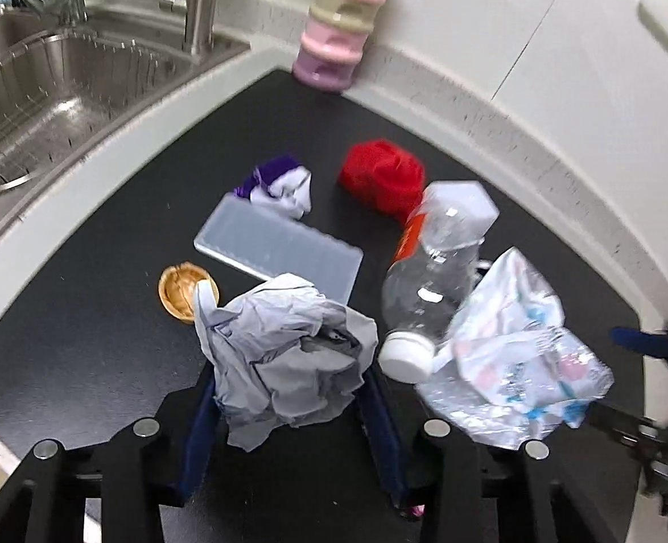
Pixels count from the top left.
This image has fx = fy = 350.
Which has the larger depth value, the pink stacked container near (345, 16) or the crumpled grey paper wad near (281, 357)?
the pink stacked container
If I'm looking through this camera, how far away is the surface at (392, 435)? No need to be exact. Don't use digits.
seventy-seven millimetres
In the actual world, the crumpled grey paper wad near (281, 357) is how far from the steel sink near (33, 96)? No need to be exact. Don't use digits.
six hundred nine millimetres
